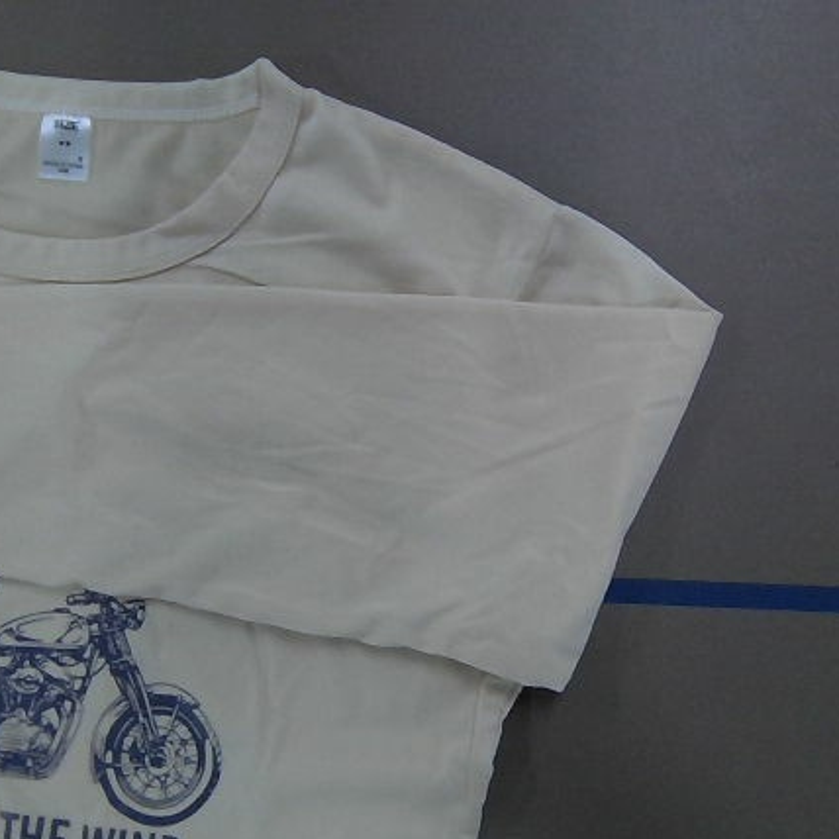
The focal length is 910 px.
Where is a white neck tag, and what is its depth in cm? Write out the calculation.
Position in the image: (63, 132)
Edges: (63, 178), (66, 114)
Size in the image = sqrt((66 - 63)**2 + (178 - 114)**2) = 64 px
True size ~ 2.6 cm
Depth = focal length * true size / size in the image = 910 * 2.6 / 64 = 37.0 cm
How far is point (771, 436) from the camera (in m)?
0.352
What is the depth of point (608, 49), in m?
0.359
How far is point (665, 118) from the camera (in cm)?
35.7
